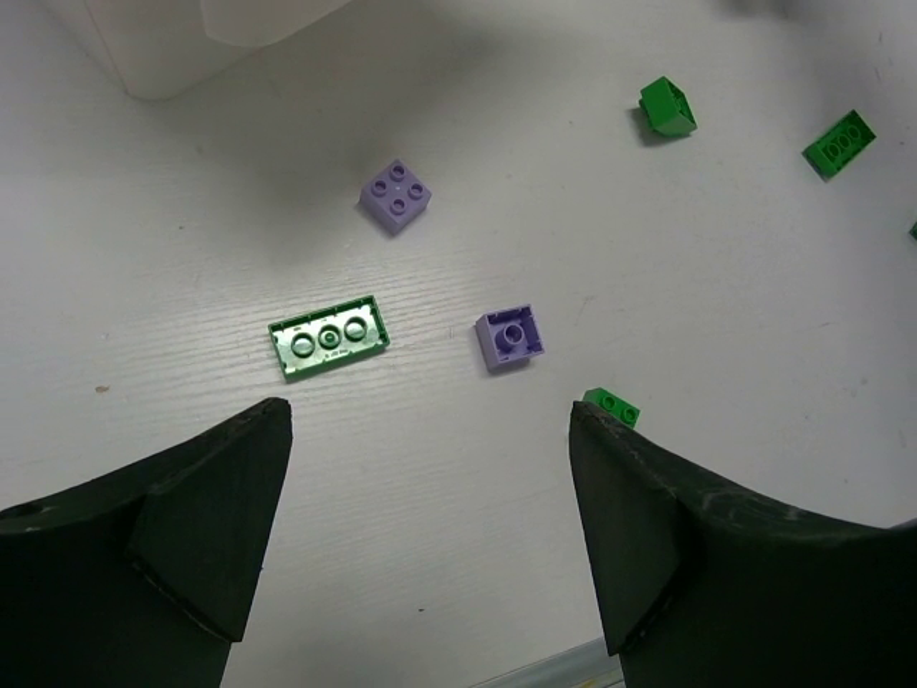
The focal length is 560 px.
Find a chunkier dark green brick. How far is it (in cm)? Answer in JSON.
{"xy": [848, 136], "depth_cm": 46.8}
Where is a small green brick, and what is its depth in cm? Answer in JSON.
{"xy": [664, 101], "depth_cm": 40.2}
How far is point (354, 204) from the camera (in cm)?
35.8
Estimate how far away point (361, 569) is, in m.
0.315
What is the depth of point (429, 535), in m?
0.328
